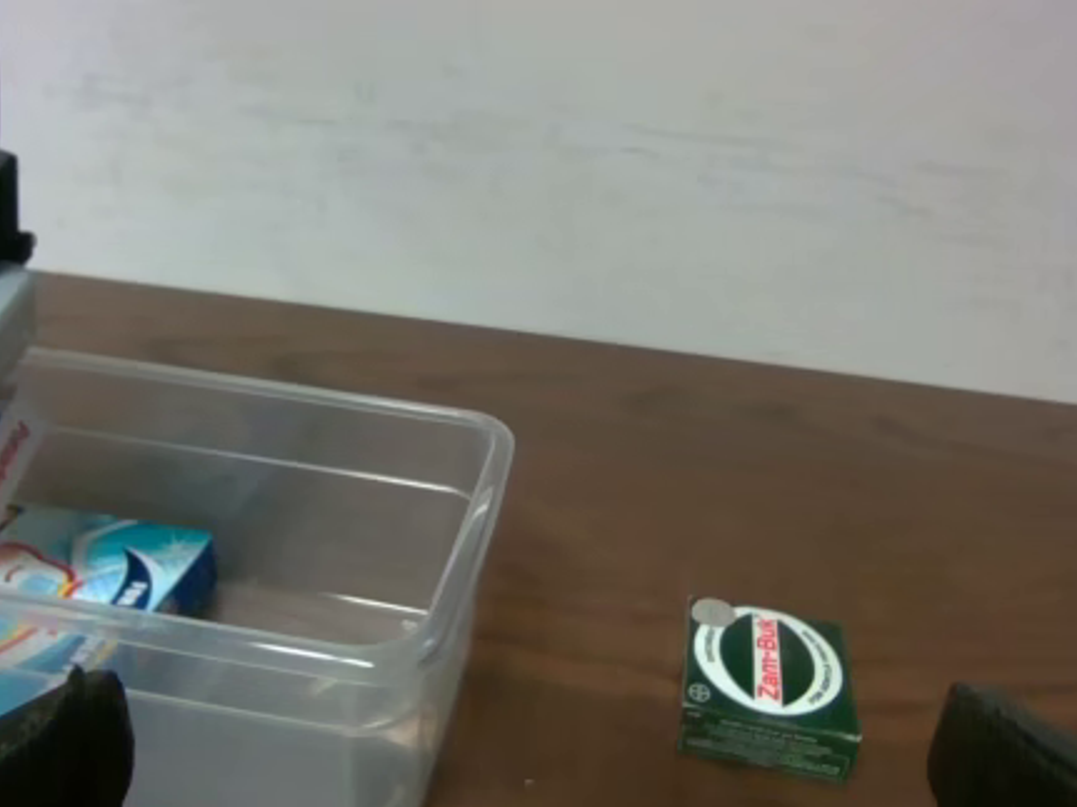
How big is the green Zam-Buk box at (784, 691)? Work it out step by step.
Real span ~ 6.0 cm
Edges: (685, 674), (853, 704)
Span in pixels = sqrt((853 - 685)**2 + (704 - 674)**2) = 171 px
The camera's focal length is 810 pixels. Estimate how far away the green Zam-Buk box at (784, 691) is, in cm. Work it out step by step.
Depth = focal length * real span / span in pixels = 810 * 6.0 / 171 = 28.4 cm
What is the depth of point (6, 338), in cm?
23.2
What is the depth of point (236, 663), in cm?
20.3
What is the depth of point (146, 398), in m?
0.318
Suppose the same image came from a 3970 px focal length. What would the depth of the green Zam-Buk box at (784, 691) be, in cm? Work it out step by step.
Depth = focal length * real span / span in pixels = 3970 * 6.0 / 171 = 139.3 cm
